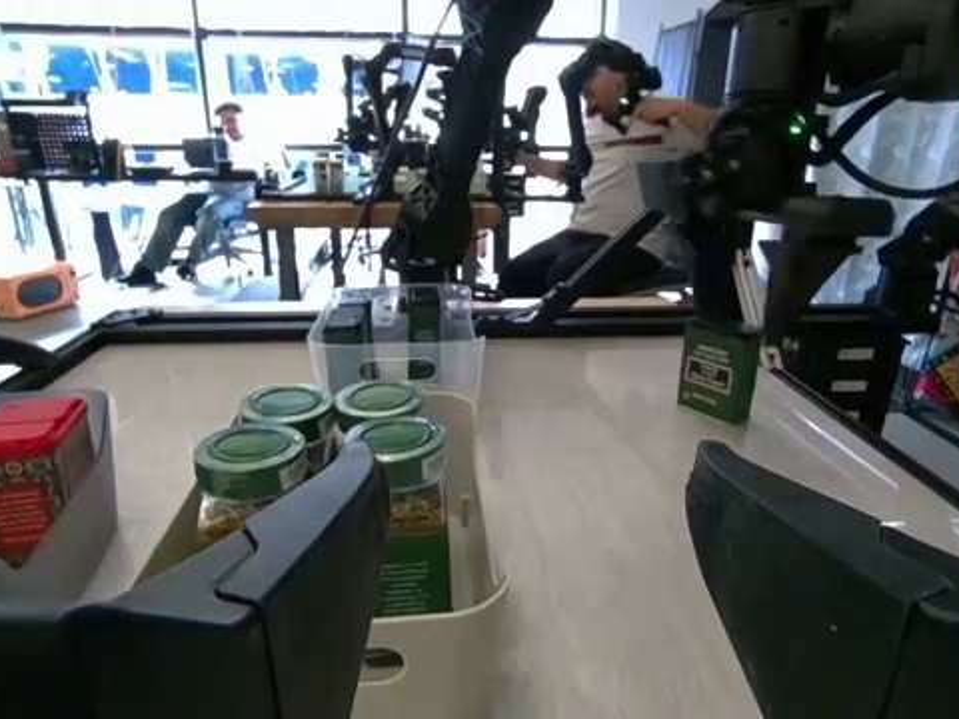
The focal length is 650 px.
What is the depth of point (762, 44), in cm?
38.8
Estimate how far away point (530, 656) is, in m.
0.325
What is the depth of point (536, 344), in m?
0.774
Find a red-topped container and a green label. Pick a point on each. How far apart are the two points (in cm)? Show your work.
Red-topped container: pixel (22, 458), depth ≈ 32.0 cm
Green label: pixel (418, 552), depth ≈ 28.5 cm
Gap across the image ≈ 20.4 cm
Depth gap = 32.0 - 28.5 = 3.5 cm
Total distance = √(gap across the image² + depth gap²) = √(20.4² + 3.5²) = 20.7 cm
